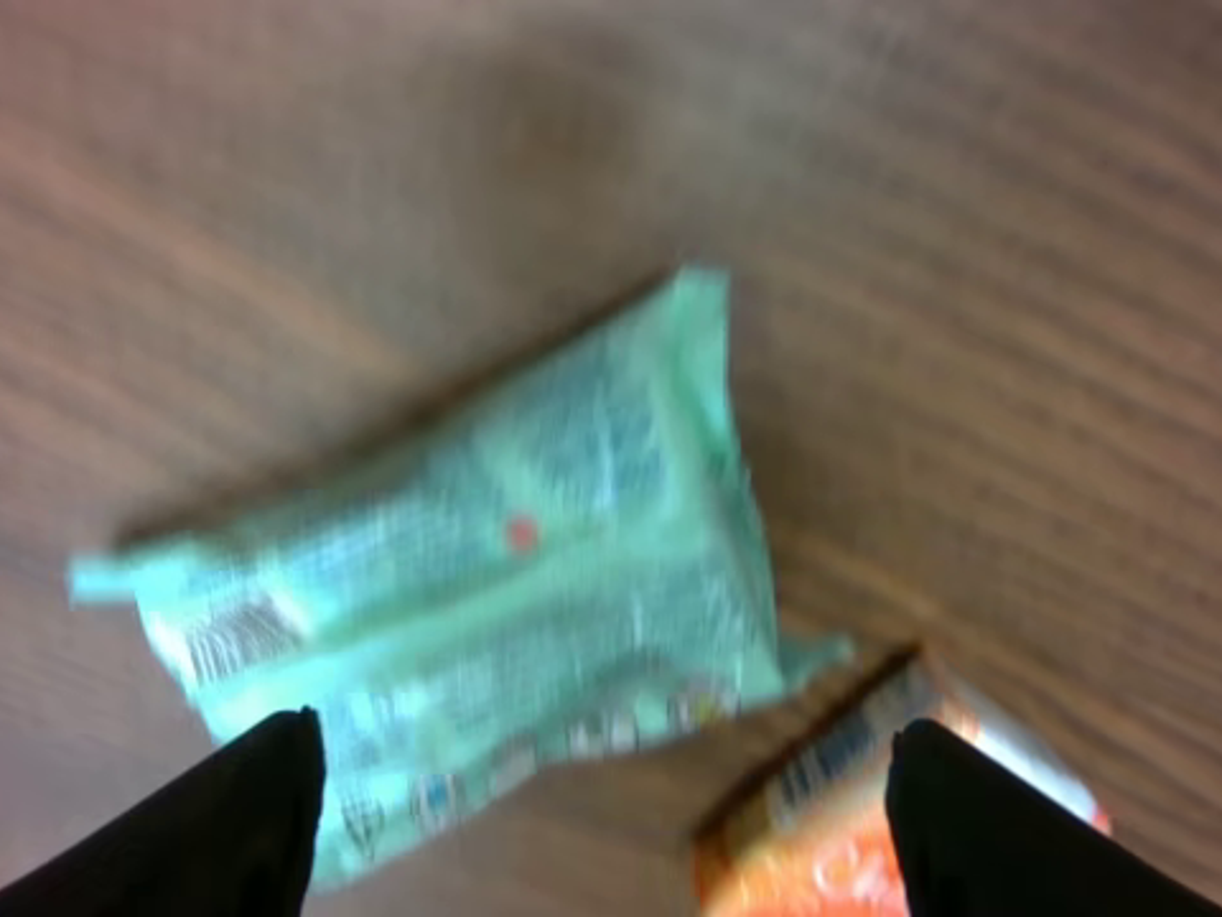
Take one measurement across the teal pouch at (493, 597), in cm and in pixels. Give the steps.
Real size ≈ 12.2 cm
Edges: (211, 732), (744, 478)
Size in pixels = √((744 - 211)² + (732 - 478)²) = 590 px
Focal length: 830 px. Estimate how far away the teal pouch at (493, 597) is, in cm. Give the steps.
Depth = focal length × real size / size in pixels = 830 × 12.2 / 590 = 17.2 cm
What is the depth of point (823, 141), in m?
0.147
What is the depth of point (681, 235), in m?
0.151
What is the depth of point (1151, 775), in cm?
19.8
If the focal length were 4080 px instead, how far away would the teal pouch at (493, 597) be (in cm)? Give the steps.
Depth = focal length × real size / size in pixels = 4080 × 12.2 / 590 = 84.4 cm
